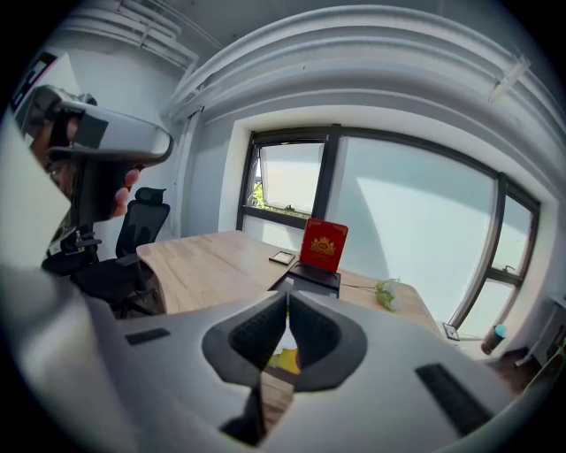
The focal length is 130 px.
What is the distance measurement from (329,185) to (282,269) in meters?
0.768

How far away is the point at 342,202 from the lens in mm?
1076

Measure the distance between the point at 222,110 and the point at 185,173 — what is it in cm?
89.2

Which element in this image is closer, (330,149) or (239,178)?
(330,149)

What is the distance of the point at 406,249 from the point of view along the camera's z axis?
85.8 centimetres

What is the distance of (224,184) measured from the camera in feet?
4.002

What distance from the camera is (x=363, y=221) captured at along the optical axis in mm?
1011

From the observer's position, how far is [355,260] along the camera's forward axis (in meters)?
1.072

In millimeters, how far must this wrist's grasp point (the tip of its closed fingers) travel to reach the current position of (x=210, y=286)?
439

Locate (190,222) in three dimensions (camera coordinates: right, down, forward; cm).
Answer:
(-129.4, -3.5, 157.8)

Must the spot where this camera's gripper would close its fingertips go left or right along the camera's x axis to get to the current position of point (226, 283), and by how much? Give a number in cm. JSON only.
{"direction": "left", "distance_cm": 21.6}

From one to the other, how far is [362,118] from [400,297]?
3.798 feet

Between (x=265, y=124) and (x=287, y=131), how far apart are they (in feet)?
0.770

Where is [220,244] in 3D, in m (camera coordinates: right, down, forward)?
(-0.414, 0.123, 0.785)

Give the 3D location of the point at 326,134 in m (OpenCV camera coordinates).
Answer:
(0.349, -0.787, 0.996)

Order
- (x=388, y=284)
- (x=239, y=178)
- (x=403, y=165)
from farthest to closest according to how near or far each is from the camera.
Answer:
(x=239, y=178), (x=403, y=165), (x=388, y=284)

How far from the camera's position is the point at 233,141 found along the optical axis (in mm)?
1159

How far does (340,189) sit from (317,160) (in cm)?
38.7

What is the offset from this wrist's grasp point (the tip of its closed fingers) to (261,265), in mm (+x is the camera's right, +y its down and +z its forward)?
(-116, 147, 526)

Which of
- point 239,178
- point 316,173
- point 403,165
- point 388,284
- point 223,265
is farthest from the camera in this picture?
point 239,178

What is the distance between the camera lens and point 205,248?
687 millimetres

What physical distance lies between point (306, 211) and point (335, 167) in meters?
0.507

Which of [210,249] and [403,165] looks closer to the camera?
[210,249]

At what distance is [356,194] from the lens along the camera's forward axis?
101.5cm

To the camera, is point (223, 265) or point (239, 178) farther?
point (239, 178)

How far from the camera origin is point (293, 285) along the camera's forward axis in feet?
1.392

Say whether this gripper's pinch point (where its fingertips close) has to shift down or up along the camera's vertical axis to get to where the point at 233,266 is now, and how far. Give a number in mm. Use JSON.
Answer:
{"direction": "down", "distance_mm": 138}
